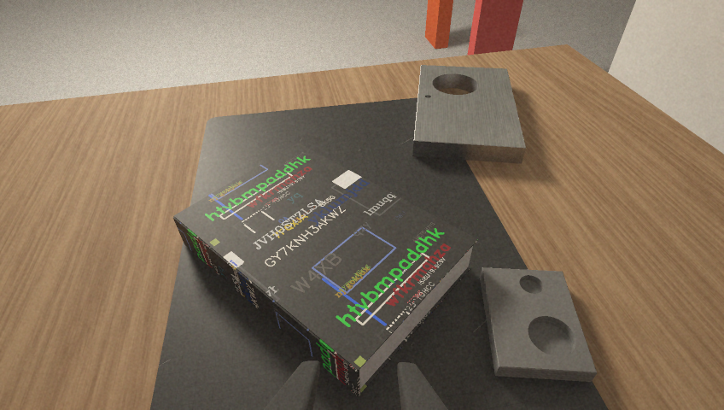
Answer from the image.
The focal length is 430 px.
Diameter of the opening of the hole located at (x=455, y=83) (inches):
2.1
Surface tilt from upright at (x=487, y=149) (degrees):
2
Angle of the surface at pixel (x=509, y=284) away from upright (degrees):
90
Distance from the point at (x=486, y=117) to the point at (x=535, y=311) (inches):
9.1
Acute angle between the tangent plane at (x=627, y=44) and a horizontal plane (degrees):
90
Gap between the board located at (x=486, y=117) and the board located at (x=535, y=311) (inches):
5.6
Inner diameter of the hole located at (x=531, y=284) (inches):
0.6
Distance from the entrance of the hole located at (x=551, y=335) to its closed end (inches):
0.3
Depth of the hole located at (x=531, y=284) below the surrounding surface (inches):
0.2
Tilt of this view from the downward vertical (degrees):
48
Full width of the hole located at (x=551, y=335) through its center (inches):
1.1
